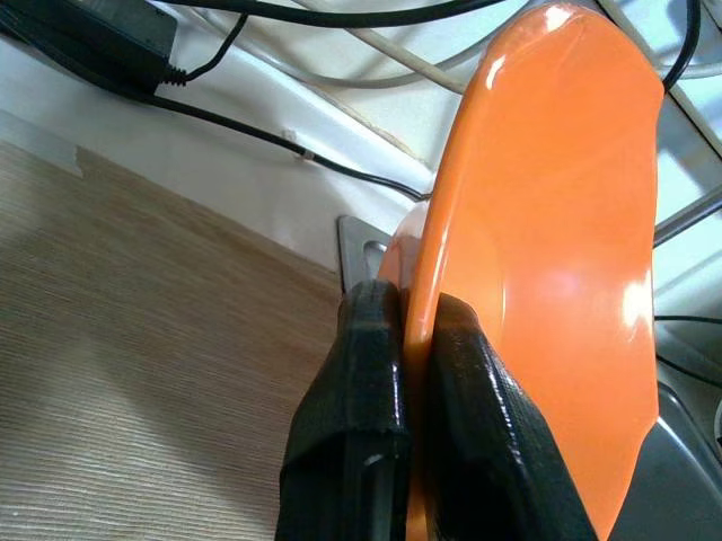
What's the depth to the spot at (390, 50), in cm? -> 27.2cm
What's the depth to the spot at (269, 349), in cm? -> 21.7cm
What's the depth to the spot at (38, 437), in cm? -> 13.9cm
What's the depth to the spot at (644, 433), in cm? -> 21.5cm
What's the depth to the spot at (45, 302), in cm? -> 16.5cm
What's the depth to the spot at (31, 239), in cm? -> 17.7cm
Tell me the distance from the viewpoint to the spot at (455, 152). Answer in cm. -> 7.0cm
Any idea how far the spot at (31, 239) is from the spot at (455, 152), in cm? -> 18.0cm
